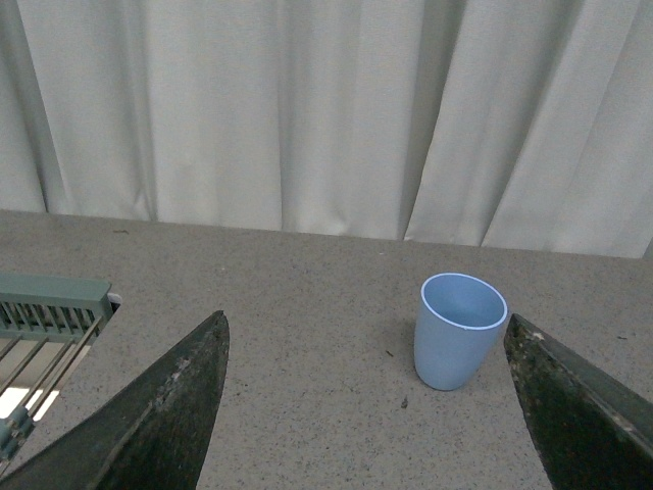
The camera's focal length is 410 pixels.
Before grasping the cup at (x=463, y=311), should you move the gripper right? yep
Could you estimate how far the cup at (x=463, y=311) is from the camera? 42.5 centimeters
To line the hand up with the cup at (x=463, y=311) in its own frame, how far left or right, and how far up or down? right by 13.6 centimeters; down by 19.8 centimeters
